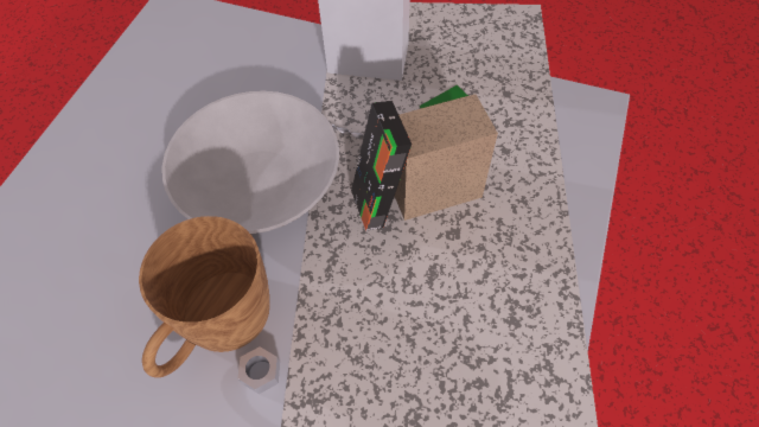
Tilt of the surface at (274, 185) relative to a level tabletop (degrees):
0
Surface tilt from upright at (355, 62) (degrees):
0
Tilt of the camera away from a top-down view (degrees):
31
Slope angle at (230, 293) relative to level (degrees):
0
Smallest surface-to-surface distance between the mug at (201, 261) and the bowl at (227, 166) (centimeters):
1
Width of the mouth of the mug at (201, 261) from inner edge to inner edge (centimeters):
9
